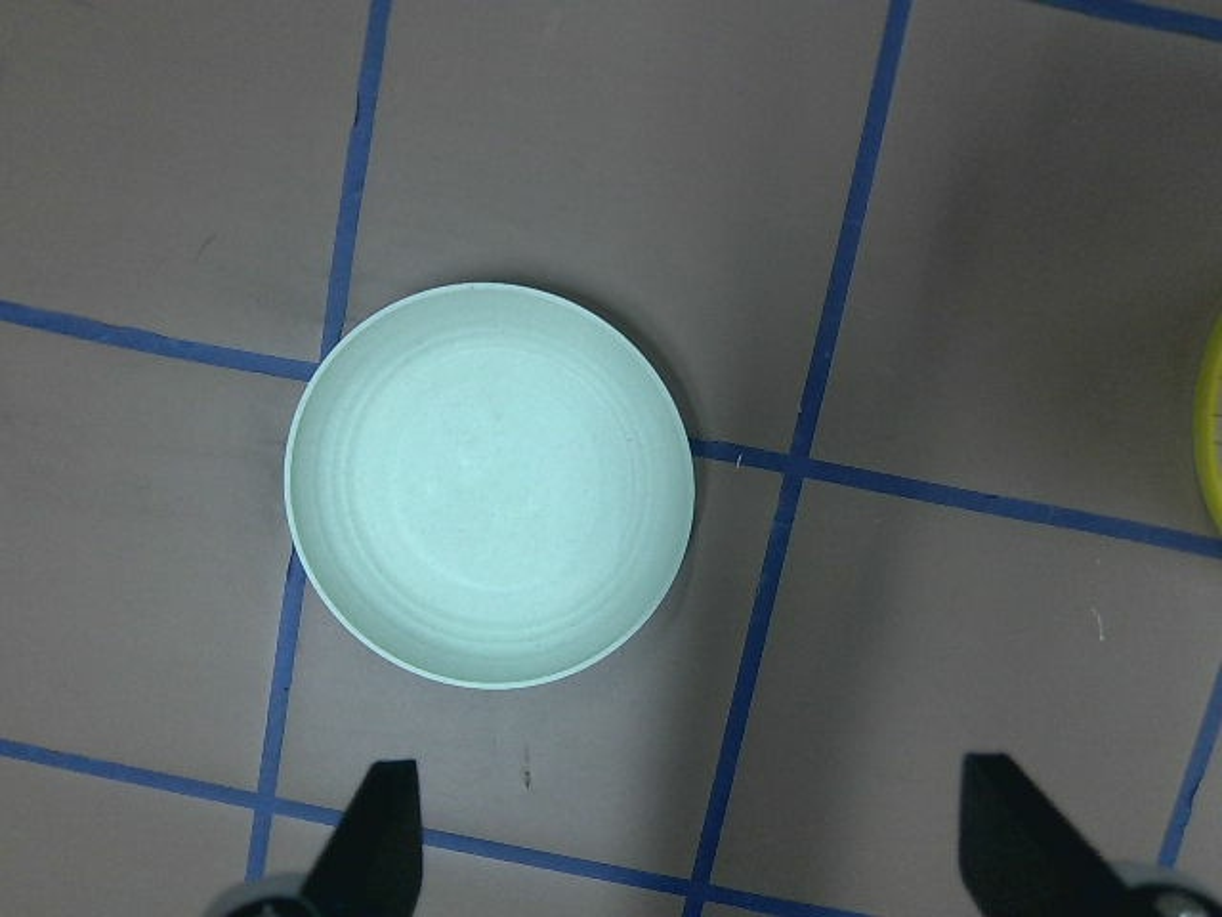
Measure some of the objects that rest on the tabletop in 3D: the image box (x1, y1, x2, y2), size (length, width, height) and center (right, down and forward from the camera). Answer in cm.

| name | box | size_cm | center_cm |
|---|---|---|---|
| light green plate | [284, 283, 695, 688] | [19.4, 19.4, 2.5] | [-5.8, 1.5, 44.3] |

